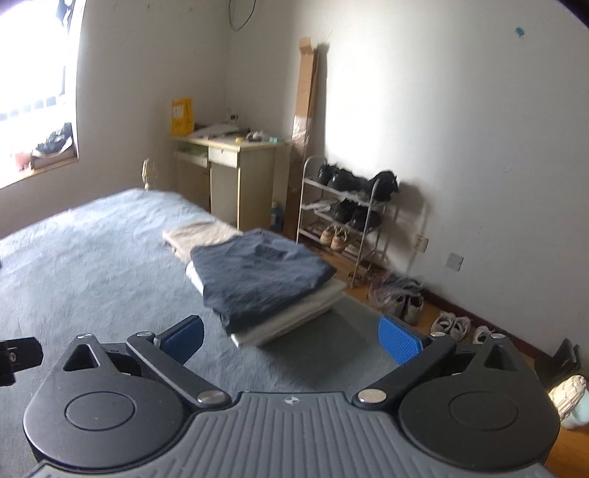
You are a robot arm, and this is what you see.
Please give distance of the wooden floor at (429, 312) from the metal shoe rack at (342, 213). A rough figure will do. around 0.7 m
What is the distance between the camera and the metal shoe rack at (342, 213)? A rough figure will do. around 1.4 m
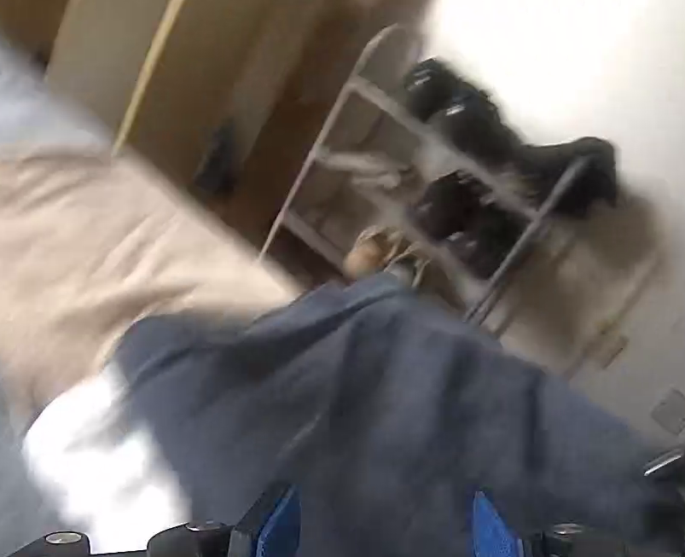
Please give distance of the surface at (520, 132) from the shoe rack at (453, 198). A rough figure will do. around 0.2 m
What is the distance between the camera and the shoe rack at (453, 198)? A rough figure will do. around 1.2 m
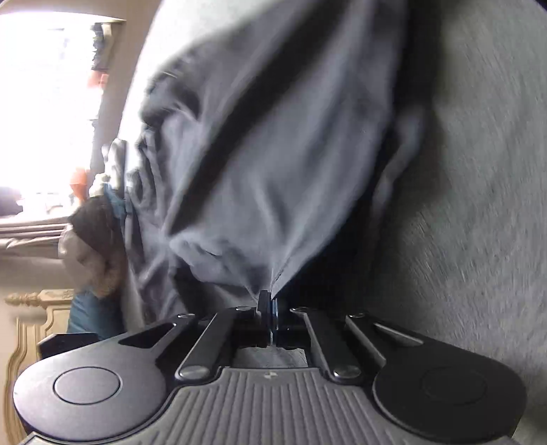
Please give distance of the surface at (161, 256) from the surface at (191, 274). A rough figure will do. around 0.1 m
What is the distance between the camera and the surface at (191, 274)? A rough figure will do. around 0.3 m
